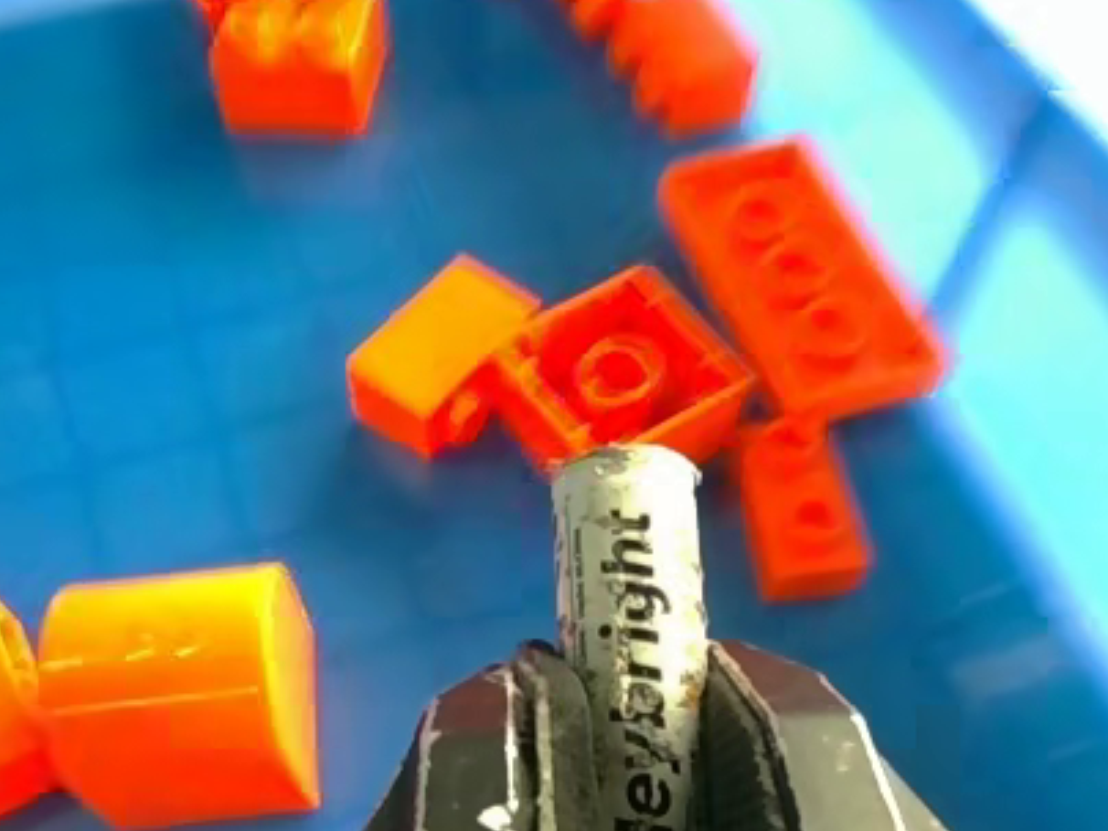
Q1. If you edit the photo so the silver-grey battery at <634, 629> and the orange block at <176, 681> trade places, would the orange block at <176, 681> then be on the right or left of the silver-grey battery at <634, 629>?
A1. right

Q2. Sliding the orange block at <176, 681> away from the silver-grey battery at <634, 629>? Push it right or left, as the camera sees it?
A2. left

